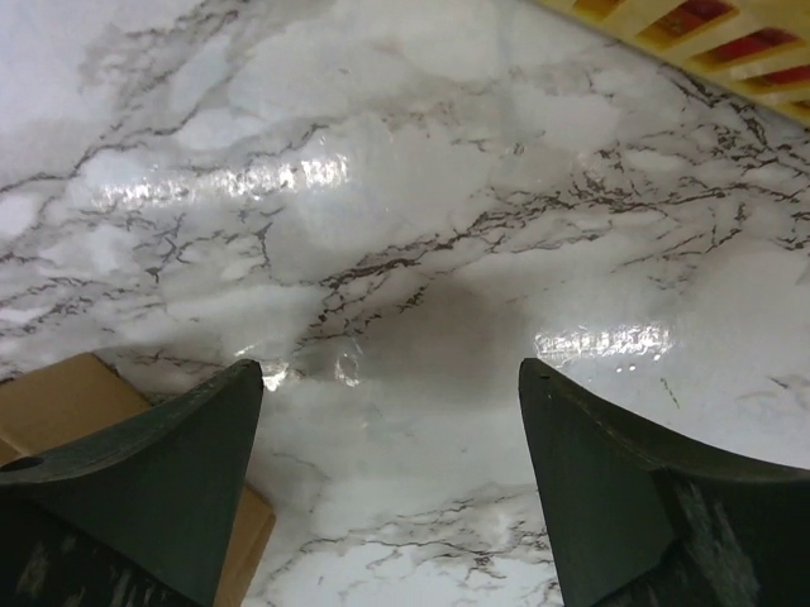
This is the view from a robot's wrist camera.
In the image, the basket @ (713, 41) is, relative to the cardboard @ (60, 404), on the right.
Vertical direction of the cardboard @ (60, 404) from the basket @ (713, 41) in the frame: down
